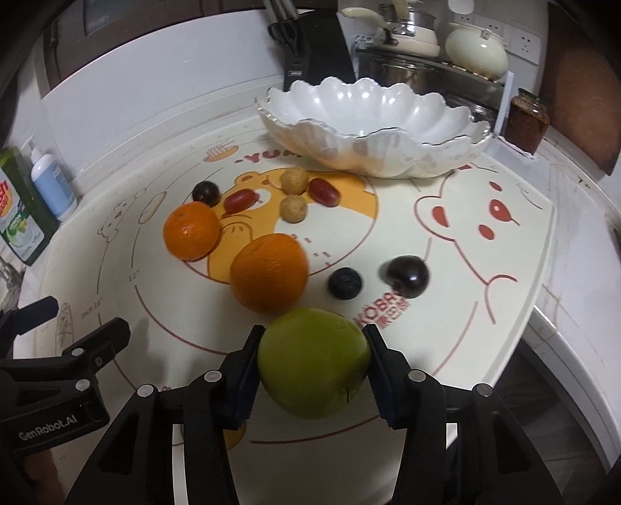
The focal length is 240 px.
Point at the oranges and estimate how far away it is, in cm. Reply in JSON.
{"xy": [269, 273], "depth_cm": 12.0}
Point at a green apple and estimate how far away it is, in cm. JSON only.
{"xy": [313, 363], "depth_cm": 7.9}
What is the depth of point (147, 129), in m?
0.326
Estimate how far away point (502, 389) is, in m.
0.101
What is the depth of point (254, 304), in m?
0.125
